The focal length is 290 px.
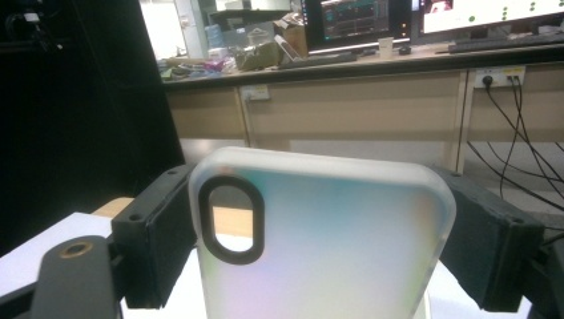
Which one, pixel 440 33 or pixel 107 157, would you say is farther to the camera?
pixel 440 33

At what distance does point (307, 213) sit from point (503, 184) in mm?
1941

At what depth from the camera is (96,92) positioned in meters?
1.40

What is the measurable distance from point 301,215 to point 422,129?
1621 mm

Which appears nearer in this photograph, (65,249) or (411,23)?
(65,249)

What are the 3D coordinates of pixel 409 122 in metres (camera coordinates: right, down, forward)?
(0.671, -0.196, 1.525)

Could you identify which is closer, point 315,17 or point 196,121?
point 315,17

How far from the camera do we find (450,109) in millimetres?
1423

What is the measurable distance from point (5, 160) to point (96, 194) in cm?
40.0

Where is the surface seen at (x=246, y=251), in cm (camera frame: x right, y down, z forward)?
(-1.1, 2.8, 8.7)

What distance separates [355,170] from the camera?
2.92 inches

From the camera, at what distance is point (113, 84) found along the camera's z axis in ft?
4.62

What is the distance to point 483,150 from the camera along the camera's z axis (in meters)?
1.82

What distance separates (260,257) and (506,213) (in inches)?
2.63

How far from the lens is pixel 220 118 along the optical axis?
1.89 meters

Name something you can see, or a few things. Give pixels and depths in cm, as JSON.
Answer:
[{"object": "translucent phone case", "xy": [319, 245], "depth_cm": 8.3}]

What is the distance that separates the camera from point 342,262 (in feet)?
0.28

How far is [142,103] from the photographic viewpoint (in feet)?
4.76
